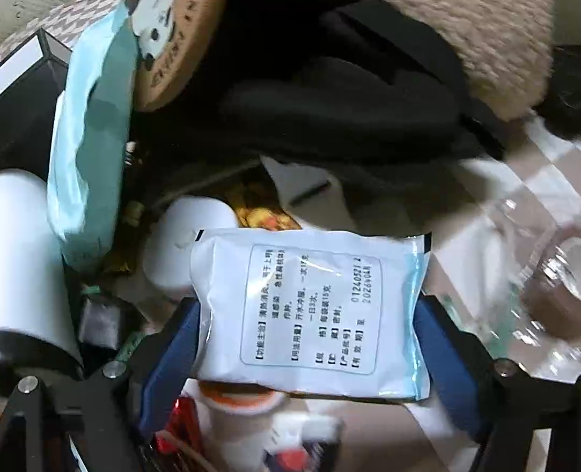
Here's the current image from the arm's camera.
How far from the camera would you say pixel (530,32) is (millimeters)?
104 mm

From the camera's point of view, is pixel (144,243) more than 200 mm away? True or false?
false

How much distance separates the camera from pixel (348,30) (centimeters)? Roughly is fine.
13 cm

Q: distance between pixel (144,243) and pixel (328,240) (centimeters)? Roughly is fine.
9 cm

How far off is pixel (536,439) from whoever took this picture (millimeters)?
87 mm

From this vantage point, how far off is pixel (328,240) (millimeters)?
127 mm

